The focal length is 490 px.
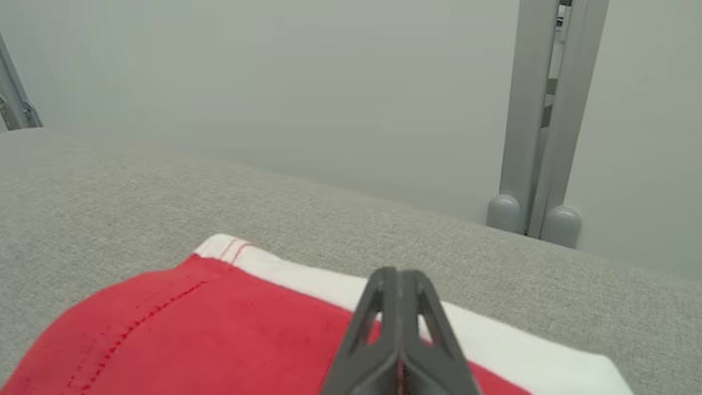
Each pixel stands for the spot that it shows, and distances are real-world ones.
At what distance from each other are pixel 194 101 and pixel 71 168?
15.49 inches

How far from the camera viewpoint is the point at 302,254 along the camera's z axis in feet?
0.900

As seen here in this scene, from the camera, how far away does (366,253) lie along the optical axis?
10.76 inches

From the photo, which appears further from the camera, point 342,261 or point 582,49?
point 582,49

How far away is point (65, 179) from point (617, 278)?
390 millimetres

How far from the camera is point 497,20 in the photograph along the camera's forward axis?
0.502m

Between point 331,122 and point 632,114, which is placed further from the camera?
point 331,122

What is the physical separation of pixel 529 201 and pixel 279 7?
1.266 feet

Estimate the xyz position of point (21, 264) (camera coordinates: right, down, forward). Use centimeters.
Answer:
(-18.5, 3.8, 28.1)

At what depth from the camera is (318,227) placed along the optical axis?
1.004 ft

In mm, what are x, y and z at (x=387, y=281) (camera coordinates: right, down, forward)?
(8, 17, 98)

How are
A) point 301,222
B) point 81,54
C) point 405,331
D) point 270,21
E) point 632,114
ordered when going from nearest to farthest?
point 405,331 < point 301,222 < point 632,114 < point 270,21 < point 81,54

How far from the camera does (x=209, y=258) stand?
15.4 cm

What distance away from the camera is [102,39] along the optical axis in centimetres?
82.4

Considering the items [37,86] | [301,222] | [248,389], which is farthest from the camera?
[37,86]

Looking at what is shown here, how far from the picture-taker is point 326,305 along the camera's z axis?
125 mm

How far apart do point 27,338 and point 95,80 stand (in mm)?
766

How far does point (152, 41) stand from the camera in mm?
769

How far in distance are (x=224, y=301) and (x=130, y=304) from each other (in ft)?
0.084

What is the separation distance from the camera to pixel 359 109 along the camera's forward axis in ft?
2.082

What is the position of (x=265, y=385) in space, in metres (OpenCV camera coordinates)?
(-0.019, 0.043, 0.109)

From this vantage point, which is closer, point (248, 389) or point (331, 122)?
point (248, 389)

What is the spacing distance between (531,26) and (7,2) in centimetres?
90.7
